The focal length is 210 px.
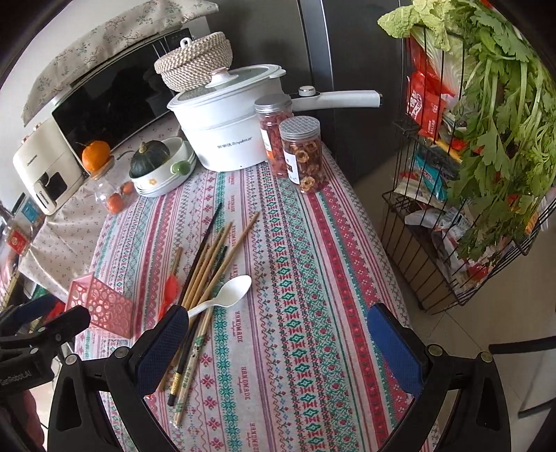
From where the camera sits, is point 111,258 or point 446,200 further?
point 111,258

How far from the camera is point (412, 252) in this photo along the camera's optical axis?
1.336 ft

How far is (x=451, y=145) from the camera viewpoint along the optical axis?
201 millimetres

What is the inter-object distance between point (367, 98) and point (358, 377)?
1.568 ft

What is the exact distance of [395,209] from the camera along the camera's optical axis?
41.9 centimetres

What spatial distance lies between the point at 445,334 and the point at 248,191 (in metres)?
0.620

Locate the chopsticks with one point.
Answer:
(205, 264)

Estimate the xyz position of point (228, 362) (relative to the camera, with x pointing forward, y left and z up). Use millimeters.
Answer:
(221, 61, -139)

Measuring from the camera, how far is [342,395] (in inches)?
6.84

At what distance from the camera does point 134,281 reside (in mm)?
310

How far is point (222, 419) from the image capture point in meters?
0.179

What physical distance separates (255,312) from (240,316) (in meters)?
0.019

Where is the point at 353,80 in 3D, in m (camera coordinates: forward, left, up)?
(0.411, -0.193, 0.425)

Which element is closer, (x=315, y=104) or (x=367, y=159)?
(x=315, y=104)

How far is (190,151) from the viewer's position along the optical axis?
414mm

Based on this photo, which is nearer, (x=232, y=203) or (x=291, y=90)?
(x=232, y=203)

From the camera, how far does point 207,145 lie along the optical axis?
349mm

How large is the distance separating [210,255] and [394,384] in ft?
0.973
